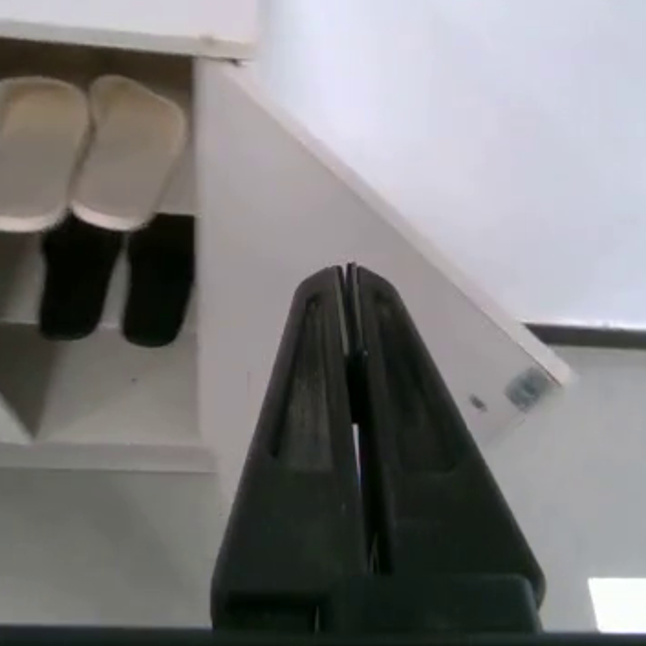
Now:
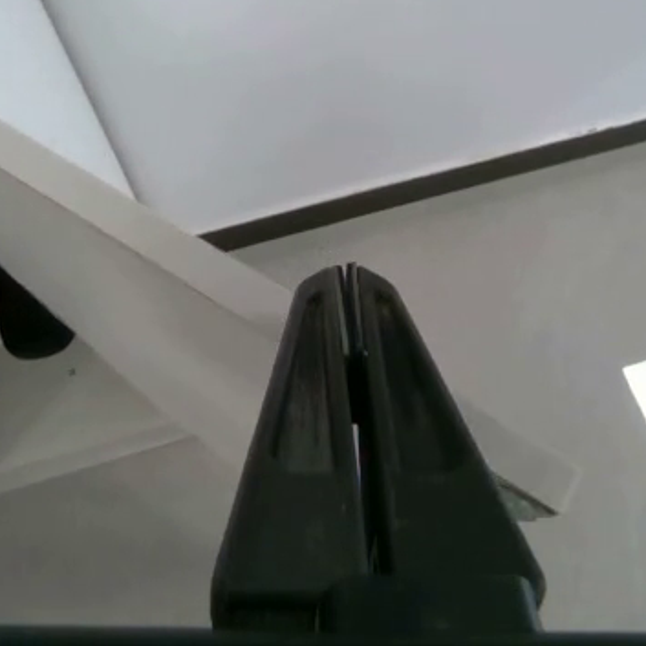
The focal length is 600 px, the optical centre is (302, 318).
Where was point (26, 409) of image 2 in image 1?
[87, 399]
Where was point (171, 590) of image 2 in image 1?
[148, 598]
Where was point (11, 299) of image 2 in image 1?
[142, 297]
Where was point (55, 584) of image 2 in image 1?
[50, 561]
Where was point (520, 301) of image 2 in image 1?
[516, 447]
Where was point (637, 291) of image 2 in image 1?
[617, 471]
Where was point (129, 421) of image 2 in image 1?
[166, 437]
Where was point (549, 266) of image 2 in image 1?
[547, 426]
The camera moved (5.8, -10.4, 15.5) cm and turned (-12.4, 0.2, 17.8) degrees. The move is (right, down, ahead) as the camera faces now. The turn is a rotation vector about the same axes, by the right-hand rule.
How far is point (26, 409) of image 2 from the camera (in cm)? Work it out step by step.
Match in image 1: (87, 399)
Lens distortion: small
Corrected for the turn = (87, 399) rotated by (12.4, -0.2, -17.8) degrees = (103, 332)
Shift in x = 103 − 26 = 77 px
Pixels from centre = 103 − 302 = -199 px
Depth = (focal length × move right − pixels from centre × move ahead) / shift = (600 × 5.8 − (-199) × 15.5) / 77 = (3480 − (-3084.5)) / 77 = 6564.5 / 77 = 85.3 cm
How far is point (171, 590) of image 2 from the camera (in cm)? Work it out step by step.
Match in image 1: (148, 598)
Lens distortion: small
Corrected for the turn = (148, 598) rotated by (12.4, -0.2, -17.8) degrees = (225, 485)
Shift in y = 485 − 590 = -105 px
Pixels from centre = 485 − 318 = 167 px
Depth = (focal length × move down − pixels from centre × move ahead) / shift = (600 × (-10.4) − 167 × 15.5) / (-105) = (-6240 − 2588.5) / (-105) = -8828.5 / (-105) = 84.1 cm
